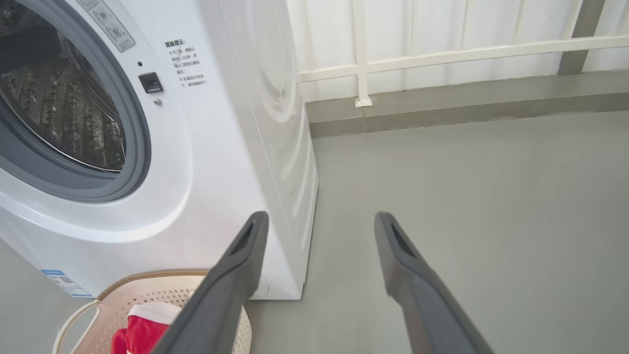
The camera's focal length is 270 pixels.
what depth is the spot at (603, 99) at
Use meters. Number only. 0.908
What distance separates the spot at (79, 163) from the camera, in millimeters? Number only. 496
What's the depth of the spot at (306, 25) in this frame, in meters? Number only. 1.035
